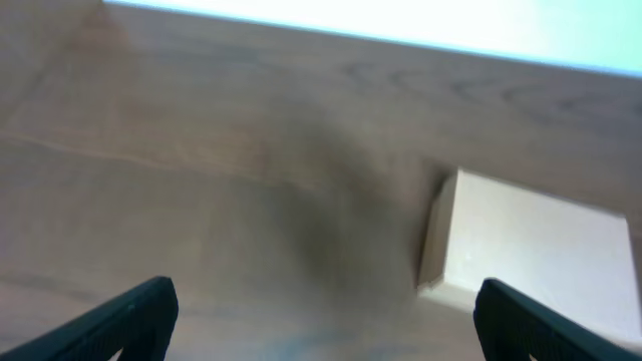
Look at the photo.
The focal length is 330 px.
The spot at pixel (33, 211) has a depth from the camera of 441 mm.
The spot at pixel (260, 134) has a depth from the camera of 516 mm.
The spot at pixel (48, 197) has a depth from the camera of 451 mm.
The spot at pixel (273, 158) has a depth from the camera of 496 mm.
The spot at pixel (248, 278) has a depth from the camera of 414 mm.
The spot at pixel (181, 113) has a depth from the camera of 528 mm.
